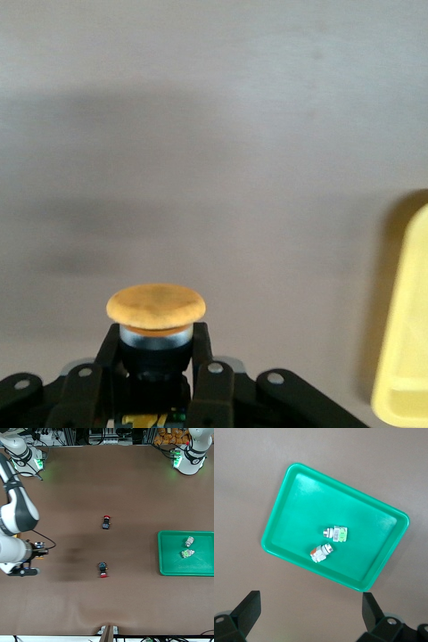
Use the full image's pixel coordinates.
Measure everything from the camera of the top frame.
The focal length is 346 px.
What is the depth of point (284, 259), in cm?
34.8
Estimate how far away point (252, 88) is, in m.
0.295
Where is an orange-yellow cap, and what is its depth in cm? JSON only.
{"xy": [156, 307], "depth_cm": 13.2}
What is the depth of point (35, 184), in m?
0.336
